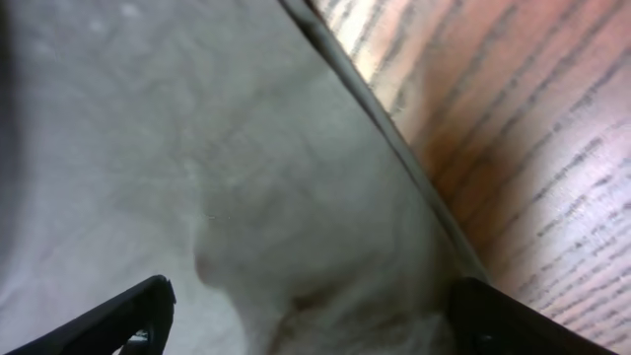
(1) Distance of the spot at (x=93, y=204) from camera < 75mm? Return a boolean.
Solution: False
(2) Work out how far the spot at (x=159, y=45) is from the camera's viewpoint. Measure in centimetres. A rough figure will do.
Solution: About 10cm.
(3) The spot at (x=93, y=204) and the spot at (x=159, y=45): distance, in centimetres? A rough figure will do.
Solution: About 8cm.
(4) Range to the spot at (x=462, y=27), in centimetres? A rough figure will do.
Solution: About 8cm.
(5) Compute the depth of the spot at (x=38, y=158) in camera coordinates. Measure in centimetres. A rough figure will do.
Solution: About 14cm.
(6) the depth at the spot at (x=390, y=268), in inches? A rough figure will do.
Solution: About 4in.
